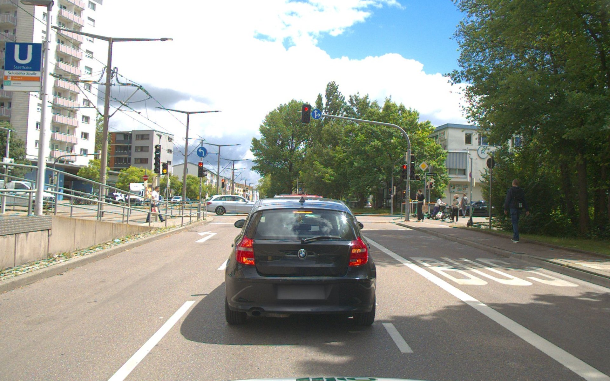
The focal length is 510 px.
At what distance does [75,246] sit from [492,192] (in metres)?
17.4

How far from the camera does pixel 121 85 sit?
1129 inches

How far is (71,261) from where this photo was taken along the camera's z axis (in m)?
9.91

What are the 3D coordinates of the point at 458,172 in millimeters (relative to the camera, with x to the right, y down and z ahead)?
(18038, -1681, 62399)

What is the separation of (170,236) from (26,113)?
7357 cm

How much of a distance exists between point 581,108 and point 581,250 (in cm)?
356

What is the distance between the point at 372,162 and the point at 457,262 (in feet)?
153

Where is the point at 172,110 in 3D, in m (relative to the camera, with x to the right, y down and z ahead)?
(-14.04, -7.46, 52.61)

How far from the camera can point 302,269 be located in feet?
16.9

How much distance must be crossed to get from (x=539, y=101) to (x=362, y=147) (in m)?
46.3

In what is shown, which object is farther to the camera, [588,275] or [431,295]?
[588,275]

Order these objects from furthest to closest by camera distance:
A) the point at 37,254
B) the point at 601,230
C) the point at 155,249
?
the point at 601,230 > the point at 155,249 > the point at 37,254

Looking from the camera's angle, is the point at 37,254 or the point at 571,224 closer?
the point at 37,254

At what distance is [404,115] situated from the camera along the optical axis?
60.5m

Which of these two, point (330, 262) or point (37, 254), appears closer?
point (330, 262)

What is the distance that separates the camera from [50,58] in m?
10.0

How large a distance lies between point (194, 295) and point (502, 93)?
482 inches

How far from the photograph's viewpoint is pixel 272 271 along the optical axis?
17.2ft

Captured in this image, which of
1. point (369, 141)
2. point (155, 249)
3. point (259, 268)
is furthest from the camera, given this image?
point (369, 141)

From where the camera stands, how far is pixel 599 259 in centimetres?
1165

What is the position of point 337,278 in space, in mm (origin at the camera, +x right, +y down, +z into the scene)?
(288, 899, 5289)

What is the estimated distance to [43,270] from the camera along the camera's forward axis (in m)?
8.82

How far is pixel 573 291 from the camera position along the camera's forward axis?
8.33 metres
